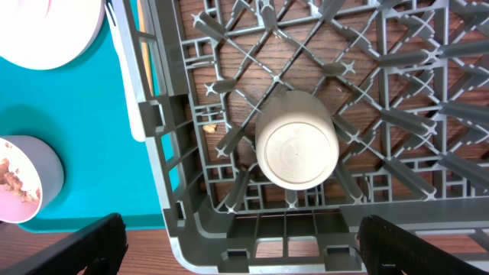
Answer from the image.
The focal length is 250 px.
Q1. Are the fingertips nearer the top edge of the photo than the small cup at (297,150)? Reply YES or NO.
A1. NO

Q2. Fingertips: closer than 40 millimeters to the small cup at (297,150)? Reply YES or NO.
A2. NO

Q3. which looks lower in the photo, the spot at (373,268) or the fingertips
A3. the spot at (373,268)

